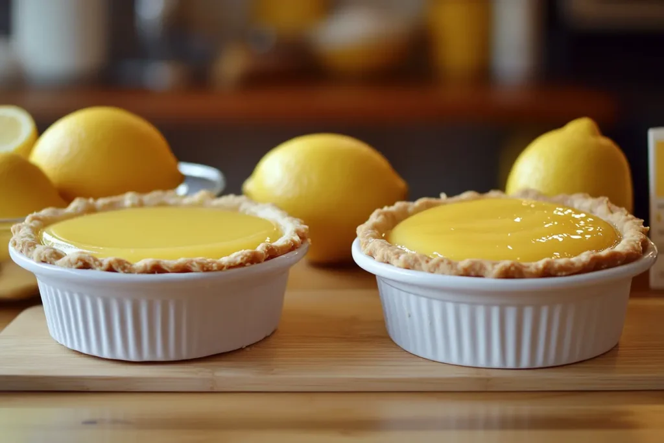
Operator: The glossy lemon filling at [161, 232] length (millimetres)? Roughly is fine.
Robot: approx. 101 mm
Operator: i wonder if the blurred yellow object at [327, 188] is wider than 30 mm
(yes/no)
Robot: yes
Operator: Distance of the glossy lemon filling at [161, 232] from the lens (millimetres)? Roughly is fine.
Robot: approx. 498 mm
